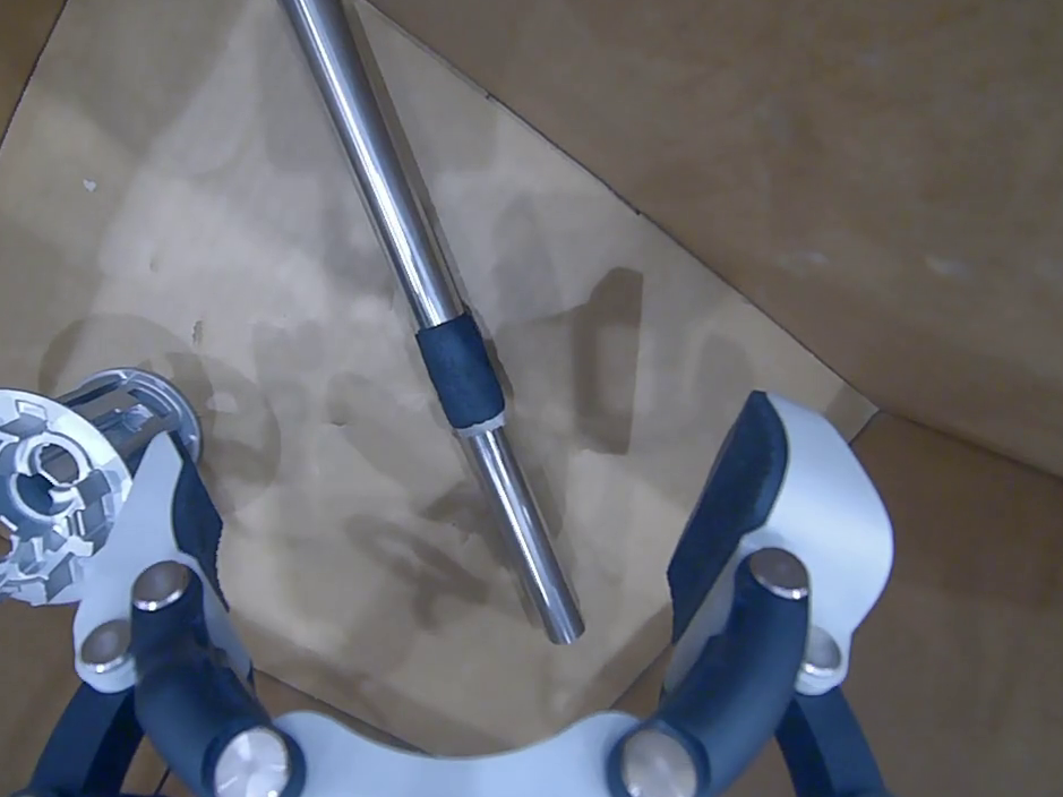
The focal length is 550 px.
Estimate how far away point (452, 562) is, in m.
0.20
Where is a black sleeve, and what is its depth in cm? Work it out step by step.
Pixel: (457, 376)
Edge pixels: (444, 323), (482, 428)
Size in pixels = sqrt((482 - 444)^2 + (428 - 323)^2) = 112 px
Real size: about 3.5 cm
Depth = focal length * real size / size in pixels = 550 * 3.5 / 112 = 17.2 cm
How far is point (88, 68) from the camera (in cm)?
14.9
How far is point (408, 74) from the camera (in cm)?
15.7
